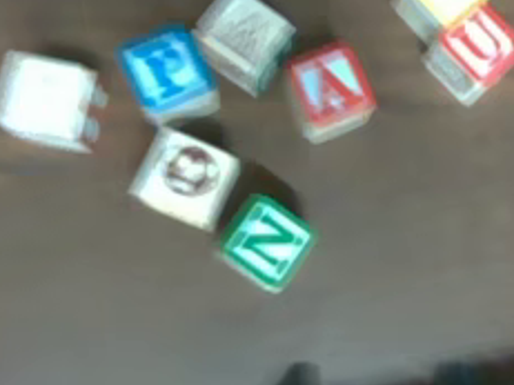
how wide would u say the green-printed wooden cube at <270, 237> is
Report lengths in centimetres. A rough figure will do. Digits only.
3
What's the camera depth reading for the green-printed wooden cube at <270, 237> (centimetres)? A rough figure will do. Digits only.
29
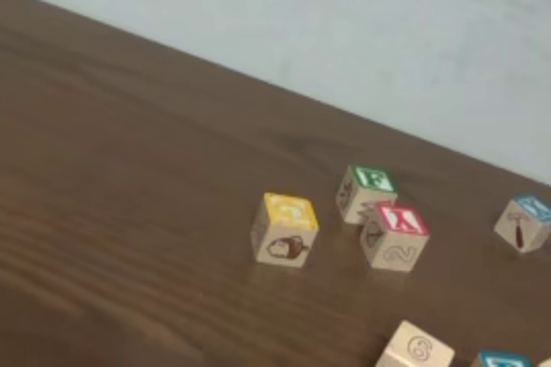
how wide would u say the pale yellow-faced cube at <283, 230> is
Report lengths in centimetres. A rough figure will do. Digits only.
4
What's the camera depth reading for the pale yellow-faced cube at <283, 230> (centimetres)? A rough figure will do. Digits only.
39
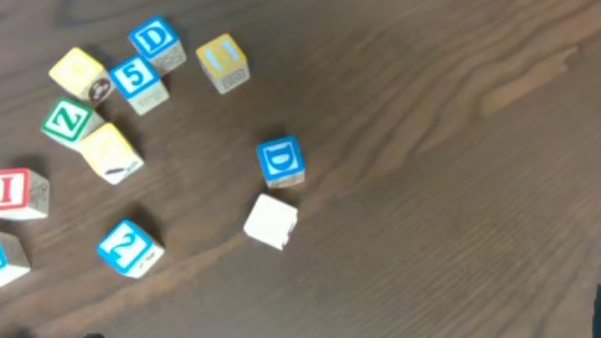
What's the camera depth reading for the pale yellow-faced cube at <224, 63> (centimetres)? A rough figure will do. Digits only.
39
